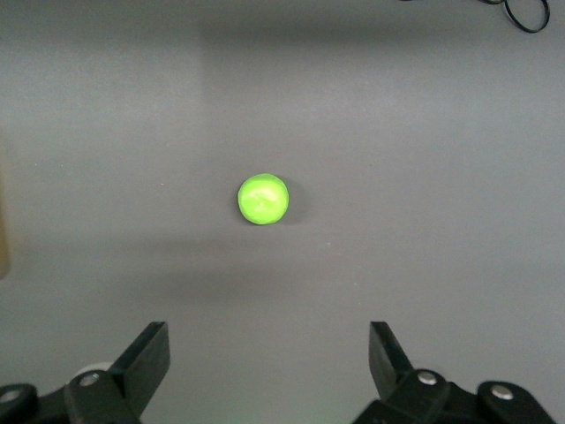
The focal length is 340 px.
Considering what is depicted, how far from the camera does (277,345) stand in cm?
61.5

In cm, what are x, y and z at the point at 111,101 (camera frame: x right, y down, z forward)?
(-27.3, -17.7, 53.5)

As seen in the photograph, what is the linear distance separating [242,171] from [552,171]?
1.674 ft

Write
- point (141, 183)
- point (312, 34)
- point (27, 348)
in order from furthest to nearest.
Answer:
point (27, 348), point (141, 183), point (312, 34)

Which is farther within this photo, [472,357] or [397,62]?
[472,357]

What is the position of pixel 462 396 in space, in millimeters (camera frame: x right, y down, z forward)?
(54, 56, 103)

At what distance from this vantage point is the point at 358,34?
1.703ft

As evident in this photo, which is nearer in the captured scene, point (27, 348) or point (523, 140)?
point (523, 140)

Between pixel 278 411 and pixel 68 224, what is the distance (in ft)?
1.658

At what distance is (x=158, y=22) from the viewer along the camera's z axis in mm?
514

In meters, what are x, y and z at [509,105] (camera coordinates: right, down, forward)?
(0.358, -0.172, 0.539)

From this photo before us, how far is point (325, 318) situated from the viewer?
0.606m

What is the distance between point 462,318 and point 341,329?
21.7 centimetres

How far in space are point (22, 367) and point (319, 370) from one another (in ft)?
1.786

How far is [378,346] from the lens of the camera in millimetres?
133

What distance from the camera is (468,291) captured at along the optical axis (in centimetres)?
59.7

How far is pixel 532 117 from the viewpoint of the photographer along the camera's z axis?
0.542 meters

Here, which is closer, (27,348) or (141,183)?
(141,183)

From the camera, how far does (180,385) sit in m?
0.630

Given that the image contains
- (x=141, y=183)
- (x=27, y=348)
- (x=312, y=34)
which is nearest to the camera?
(x=312, y=34)

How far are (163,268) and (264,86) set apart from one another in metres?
0.346

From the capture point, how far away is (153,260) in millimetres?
585

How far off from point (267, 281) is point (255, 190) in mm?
182
